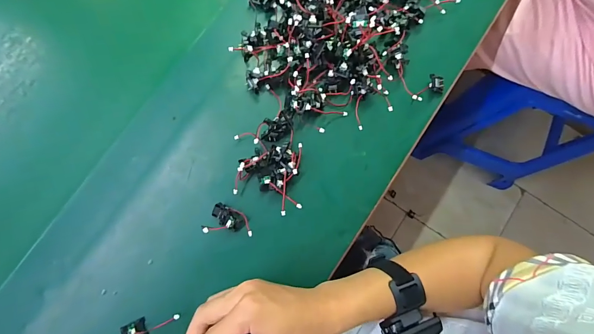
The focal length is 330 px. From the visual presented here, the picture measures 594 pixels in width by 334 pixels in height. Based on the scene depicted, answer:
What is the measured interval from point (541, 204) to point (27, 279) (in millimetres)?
1389

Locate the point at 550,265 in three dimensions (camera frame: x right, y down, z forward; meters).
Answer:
(0.216, 0.084, 0.284)

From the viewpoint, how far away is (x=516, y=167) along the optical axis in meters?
0.991

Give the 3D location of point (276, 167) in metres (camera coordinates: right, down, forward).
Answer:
(-0.023, 0.000, 0.385)

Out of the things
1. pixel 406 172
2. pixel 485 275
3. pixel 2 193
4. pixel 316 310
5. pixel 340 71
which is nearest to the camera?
pixel 316 310

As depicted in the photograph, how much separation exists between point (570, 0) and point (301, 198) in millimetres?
518

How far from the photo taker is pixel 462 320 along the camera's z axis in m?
0.401

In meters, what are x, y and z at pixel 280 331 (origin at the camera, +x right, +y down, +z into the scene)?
(-0.014, 0.140, 0.284)

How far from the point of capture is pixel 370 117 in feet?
1.381

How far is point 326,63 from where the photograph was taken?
413mm

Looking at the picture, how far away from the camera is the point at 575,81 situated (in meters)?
0.551

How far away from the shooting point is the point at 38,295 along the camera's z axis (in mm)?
388

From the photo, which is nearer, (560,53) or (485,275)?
(485,275)

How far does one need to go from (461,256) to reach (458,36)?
0.273 metres

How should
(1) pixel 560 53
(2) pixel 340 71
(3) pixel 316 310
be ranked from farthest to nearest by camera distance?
(1) pixel 560 53 > (2) pixel 340 71 > (3) pixel 316 310

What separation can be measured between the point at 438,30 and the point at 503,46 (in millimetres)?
239

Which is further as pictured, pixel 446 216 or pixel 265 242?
pixel 446 216

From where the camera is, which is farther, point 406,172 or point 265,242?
point 406,172

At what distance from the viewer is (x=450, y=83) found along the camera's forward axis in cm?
42.5

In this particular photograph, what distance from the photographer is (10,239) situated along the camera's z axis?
0.717 meters

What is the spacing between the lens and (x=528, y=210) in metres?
1.156

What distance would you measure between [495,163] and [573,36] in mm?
550

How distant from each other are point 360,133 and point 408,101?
73 millimetres
